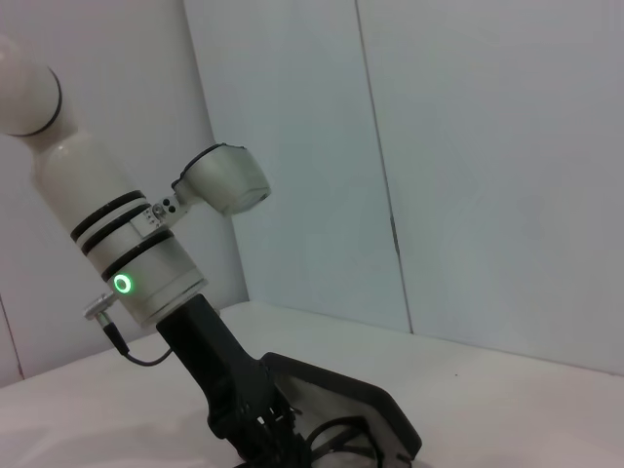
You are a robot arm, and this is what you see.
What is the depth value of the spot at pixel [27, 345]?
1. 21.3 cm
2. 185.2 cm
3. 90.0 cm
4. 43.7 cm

3

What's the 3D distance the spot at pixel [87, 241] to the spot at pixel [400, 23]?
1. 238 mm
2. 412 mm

2

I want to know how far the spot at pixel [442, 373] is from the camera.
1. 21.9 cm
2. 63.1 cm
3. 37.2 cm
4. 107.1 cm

2

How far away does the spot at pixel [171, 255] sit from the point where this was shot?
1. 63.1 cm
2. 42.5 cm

2

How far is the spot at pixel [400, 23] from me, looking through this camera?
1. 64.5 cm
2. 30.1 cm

1

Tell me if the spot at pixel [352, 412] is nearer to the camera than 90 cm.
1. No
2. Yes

2

